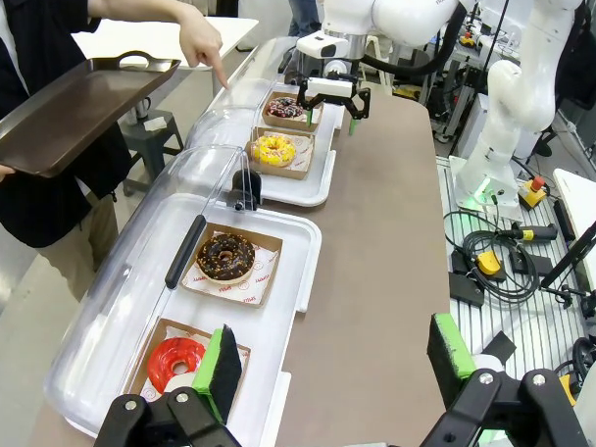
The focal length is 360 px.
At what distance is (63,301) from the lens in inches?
55.50

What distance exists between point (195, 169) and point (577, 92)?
2425mm

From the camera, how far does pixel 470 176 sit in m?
0.947

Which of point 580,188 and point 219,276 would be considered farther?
point 580,188

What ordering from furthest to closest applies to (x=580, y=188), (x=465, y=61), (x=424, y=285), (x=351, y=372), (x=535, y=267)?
(x=465, y=61)
(x=580, y=188)
(x=535, y=267)
(x=424, y=285)
(x=351, y=372)

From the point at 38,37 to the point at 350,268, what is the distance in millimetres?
727

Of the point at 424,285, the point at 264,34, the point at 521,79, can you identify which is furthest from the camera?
the point at 264,34

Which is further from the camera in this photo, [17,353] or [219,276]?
[17,353]

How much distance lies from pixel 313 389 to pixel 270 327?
11.3 centimetres

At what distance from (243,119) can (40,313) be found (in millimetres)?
1507

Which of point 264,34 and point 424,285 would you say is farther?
point 264,34

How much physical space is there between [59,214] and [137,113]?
1147mm

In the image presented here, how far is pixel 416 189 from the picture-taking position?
2.492 ft

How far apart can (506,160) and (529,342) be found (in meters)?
0.489

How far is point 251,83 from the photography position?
0.649 m

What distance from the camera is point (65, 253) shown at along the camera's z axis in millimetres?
838

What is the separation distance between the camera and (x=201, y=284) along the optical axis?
54.6 cm

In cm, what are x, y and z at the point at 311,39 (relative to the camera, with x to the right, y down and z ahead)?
(2.3, -32.5, 57.1)

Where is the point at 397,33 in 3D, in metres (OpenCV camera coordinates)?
(0.165, -0.315, 0.516)

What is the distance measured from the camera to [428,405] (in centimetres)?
45.8

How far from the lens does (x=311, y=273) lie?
0.565 metres

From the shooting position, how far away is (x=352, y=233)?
0.661 m

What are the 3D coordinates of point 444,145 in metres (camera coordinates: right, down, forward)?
(1.078, -0.574, 2.423)
